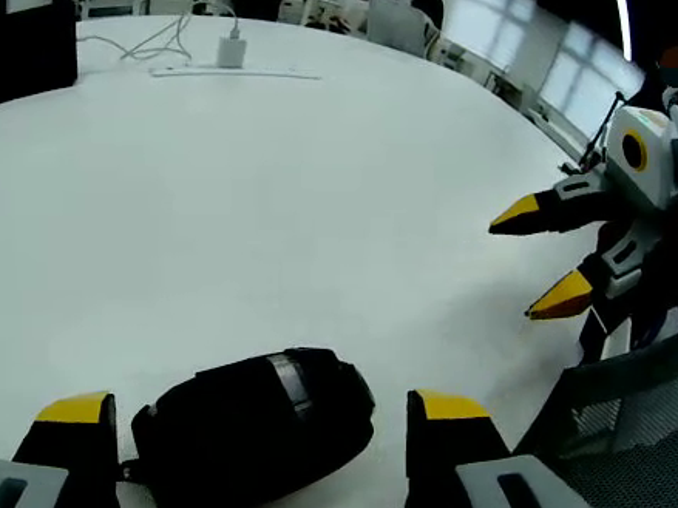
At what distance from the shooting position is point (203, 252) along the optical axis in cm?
20.6

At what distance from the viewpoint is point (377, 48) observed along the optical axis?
3.429ft

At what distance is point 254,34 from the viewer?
2.195ft

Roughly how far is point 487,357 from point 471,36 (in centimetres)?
531.7

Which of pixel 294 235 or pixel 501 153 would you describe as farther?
pixel 501 153

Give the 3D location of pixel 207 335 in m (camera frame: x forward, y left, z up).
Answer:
(0.171, 0.072, -0.047)

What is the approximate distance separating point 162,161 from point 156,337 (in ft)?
0.551

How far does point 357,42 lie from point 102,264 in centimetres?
115.2

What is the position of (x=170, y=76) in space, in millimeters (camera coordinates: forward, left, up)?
(372, 229, 253)

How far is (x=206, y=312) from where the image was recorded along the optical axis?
0.180m

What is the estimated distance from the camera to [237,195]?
25.5cm

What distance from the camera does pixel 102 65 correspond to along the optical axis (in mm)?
348

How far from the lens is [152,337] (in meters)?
0.156

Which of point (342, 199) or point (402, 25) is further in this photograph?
point (402, 25)

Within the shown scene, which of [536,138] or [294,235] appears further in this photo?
[536,138]

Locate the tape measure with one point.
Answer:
(257, 430)

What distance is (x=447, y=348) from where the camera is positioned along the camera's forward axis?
0.229 meters

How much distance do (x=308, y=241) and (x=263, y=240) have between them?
0.035 meters
